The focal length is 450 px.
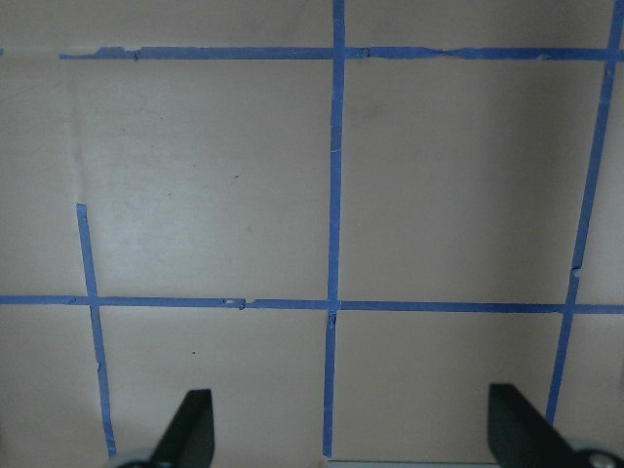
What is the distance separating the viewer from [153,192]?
1.439 ft

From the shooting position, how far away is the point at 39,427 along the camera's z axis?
1.701ft

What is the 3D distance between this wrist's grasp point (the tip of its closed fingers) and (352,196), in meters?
0.291

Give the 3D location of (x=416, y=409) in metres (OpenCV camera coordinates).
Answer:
(0.113, 0.194, 0.499)

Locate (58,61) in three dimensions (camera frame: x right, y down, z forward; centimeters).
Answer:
(-23.1, -15.5, 40.8)

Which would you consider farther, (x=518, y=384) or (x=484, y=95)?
(x=518, y=384)

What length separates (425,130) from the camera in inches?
16.35

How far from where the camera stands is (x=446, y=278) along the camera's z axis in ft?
1.493

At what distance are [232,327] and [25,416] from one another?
0.271 metres

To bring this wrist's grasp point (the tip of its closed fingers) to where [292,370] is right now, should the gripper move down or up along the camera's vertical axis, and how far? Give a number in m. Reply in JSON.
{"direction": "down", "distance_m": 0.090}

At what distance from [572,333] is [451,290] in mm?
137

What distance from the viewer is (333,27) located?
39.4 cm

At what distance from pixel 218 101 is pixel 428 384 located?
361 millimetres

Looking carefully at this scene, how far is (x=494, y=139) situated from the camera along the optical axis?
1.364 ft

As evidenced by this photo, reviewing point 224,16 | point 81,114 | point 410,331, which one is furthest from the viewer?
point 410,331

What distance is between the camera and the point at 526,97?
0.405 metres

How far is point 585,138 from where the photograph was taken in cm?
41.3

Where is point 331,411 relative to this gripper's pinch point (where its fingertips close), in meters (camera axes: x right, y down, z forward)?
(0.007, 0.139, 0.342)

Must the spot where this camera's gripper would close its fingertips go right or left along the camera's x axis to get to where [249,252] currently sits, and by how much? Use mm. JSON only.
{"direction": "left", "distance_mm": 77}

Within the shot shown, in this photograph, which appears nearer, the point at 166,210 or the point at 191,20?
the point at 191,20

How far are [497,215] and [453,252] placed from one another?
5.3 centimetres

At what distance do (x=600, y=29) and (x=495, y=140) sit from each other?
0.124 m

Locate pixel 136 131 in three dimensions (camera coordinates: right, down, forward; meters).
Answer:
(-0.165, -0.096, 0.423)

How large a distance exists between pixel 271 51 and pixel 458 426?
0.437 m

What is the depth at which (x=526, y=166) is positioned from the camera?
16.60 inches

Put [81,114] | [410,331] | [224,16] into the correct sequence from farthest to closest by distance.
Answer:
1. [410,331]
2. [81,114]
3. [224,16]

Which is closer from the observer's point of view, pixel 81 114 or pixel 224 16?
pixel 224 16
